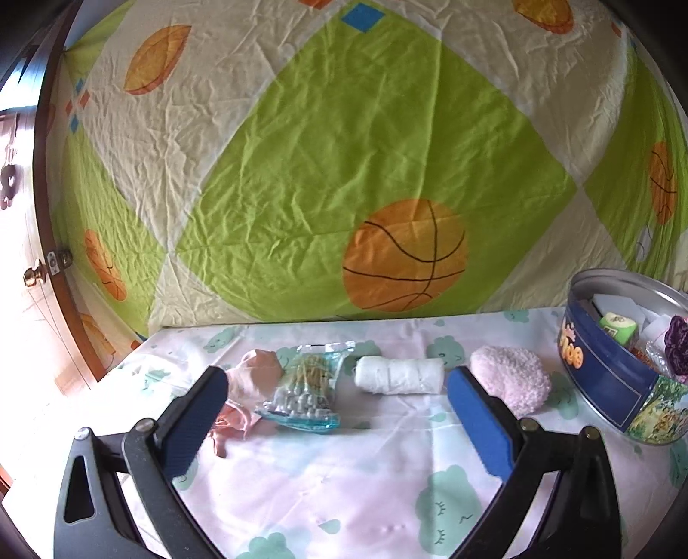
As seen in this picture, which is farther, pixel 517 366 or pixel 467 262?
pixel 467 262

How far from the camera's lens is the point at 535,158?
201 millimetres

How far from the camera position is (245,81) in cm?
21.1

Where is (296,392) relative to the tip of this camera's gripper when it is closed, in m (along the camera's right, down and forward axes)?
(-0.032, 0.047, 0.075)

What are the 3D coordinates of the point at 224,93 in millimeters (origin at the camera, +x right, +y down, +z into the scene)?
(-130, -234, 219)

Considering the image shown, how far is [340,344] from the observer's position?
0.957 ft

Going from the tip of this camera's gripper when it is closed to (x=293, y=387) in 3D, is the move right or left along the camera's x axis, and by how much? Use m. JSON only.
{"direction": "left", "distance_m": 0.036}

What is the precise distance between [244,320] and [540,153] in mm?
456

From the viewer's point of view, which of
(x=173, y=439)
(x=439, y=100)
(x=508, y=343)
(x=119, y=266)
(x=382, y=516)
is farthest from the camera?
(x=119, y=266)

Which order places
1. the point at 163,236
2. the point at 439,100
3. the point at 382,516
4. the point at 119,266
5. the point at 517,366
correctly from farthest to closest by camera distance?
the point at 119,266, the point at 163,236, the point at 439,100, the point at 517,366, the point at 382,516

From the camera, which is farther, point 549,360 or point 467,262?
point 467,262

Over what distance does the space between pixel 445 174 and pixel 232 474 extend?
0.331 m

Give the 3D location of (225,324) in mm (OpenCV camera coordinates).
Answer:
(-175, 48, 391)

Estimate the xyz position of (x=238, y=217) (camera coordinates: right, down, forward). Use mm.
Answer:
(-115, -89, 285)

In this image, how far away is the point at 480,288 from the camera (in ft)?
0.996

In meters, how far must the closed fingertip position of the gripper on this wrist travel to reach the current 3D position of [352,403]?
0.111

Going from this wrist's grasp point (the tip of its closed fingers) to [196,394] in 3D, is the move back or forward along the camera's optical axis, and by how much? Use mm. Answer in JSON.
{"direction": "back", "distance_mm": 47}

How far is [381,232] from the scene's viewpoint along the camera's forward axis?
0.270 meters

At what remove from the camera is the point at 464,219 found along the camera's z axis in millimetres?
250

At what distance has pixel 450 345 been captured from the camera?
0.908 ft

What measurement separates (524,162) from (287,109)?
0.863ft

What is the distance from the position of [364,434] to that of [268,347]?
0.622ft

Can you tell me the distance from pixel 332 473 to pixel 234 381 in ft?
0.408

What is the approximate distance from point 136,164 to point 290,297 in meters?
0.312

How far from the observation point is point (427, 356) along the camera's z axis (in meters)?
0.266

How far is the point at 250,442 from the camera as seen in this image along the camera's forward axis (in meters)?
0.189
